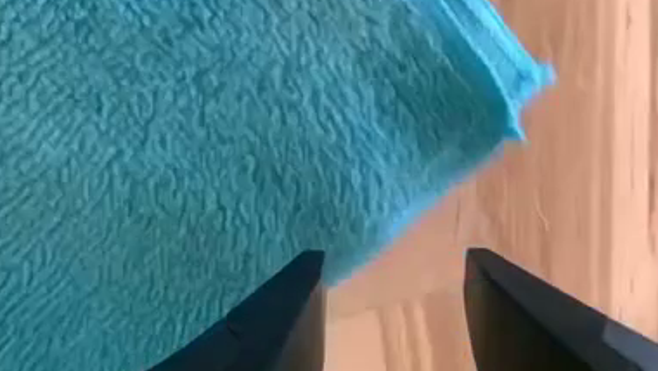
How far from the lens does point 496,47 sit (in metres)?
0.118

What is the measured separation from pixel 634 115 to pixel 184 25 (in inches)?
4.03

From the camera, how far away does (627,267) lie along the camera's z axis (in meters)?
0.139

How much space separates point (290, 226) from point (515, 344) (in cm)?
5.6

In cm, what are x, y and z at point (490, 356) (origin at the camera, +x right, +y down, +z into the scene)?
(2.6, 2.7, 9.0)

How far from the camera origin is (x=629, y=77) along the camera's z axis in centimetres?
12.6

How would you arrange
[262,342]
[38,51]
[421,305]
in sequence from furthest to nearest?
[421,305]
[38,51]
[262,342]

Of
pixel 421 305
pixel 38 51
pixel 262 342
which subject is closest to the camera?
pixel 262 342

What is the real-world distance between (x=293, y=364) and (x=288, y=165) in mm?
54

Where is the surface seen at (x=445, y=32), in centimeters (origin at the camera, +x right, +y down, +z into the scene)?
(2.4, -3.2, 11.5)

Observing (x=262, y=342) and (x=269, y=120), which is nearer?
(x=262, y=342)

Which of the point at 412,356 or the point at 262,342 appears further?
the point at 412,356

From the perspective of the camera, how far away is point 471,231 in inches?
5.14

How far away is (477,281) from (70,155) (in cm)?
8.2

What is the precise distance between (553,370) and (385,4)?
7.5cm

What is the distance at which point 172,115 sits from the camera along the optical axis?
11.4 centimetres

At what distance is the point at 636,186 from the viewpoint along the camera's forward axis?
134 millimetres

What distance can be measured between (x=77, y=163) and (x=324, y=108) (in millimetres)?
51

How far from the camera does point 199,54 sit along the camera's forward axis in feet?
0.368

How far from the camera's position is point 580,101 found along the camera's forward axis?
126 mm

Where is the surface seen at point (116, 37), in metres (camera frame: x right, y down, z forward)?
(-0.041, -0.029, 0.110)

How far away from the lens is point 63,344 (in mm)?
124

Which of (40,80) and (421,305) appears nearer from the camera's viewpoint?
(40,80)
